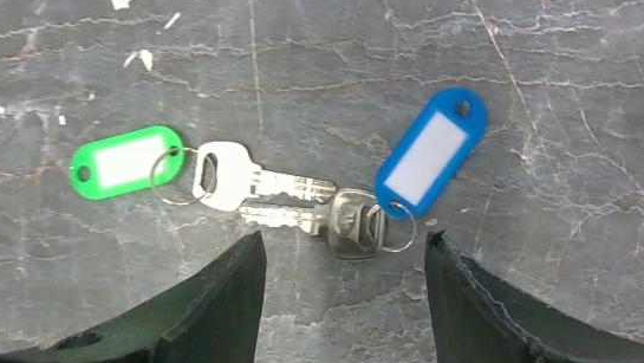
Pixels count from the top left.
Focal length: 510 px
side shift to align with the green key @ (114, 161): left 8.7 cm
fingertips to the blue key @ (441, 138) along approach axis: 3.8 cm
the blue key @ (441, 138) left or right of hand: right
